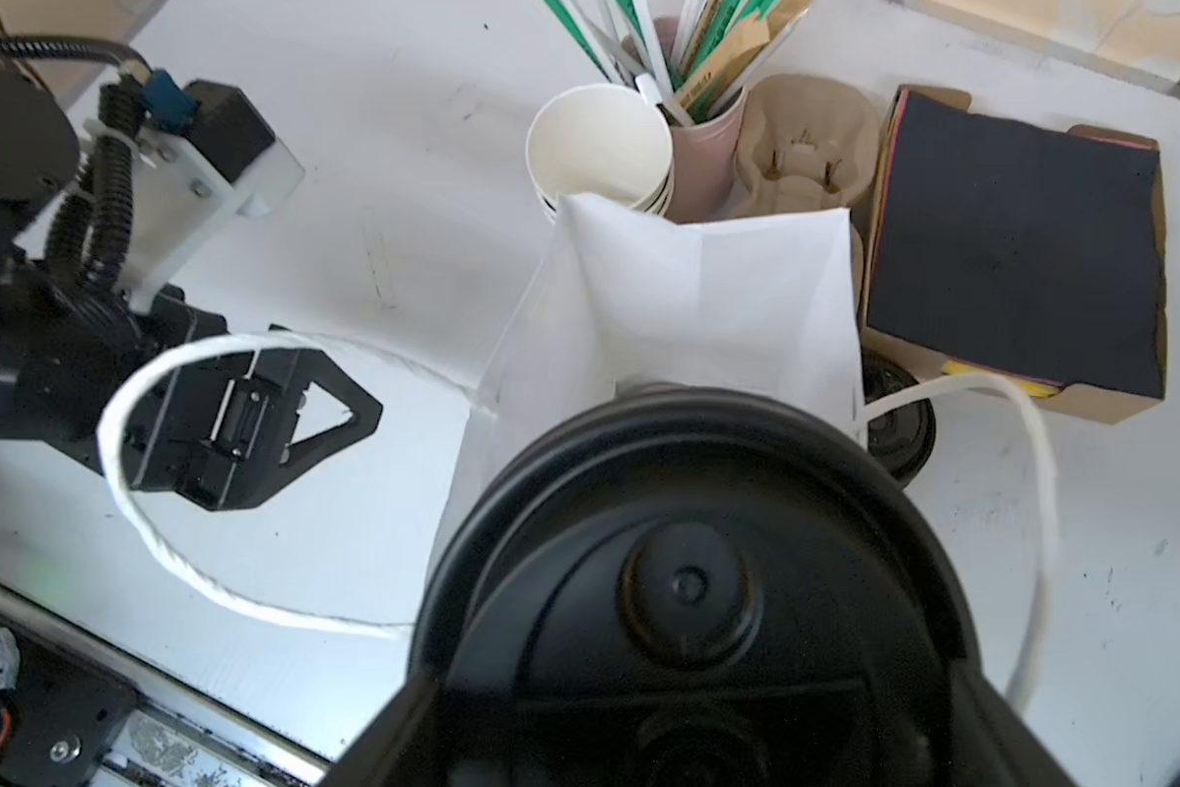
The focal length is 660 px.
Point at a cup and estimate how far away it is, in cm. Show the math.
Pixel: (598, 147)
Edges: (526, 155), (672, 145)
Apparent size = √((672 − 526)² + (155 − 145)²) = 146 px
Actual size ≈ 9.3 cm
Depth = focal length × actual size ÷ apparent size = 660 × 9.3 ÷ 146 = 42.0 cm
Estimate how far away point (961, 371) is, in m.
0.46
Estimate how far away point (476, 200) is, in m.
0.56
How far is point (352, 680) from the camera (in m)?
0.42
